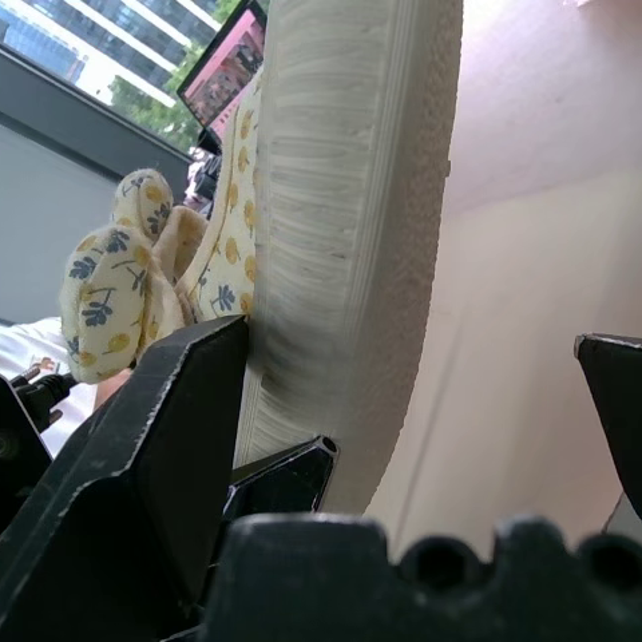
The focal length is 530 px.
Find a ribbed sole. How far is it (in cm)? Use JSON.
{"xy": [345, 202], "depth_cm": 8.9}
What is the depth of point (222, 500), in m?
0.08
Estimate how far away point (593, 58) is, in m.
0.33
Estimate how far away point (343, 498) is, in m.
0.11
